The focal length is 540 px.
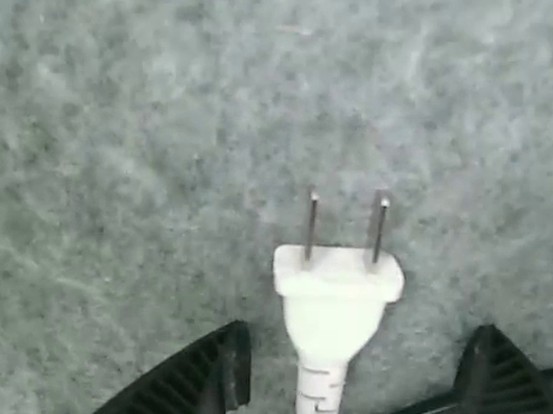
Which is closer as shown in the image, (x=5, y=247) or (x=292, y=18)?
(x=292, y=18)

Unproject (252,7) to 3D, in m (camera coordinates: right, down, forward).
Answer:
(-0.004, -0.036, 0.100)

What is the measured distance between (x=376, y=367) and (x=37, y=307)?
8.1cm

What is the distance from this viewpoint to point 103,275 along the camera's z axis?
12.2cm

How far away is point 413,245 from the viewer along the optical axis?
11.6 centimetres

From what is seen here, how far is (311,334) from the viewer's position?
11.5 cm

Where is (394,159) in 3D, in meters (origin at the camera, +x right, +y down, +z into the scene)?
(0.024, -0.010, 0.110)

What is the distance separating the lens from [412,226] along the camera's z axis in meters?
0.12

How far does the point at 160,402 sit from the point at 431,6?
86 mm

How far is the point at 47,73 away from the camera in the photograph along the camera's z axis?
0.11 m

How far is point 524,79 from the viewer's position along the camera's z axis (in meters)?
0.10

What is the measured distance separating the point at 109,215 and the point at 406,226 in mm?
64

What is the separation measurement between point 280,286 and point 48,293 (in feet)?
0.18

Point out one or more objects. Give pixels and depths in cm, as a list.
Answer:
- white two-prong plug (336, 294): 11.2 cm

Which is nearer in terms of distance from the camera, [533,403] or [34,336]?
[533,403]

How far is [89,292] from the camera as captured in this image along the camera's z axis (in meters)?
0.12

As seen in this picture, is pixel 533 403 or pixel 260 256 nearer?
pixel 533 403

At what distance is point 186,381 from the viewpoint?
0.335 feet
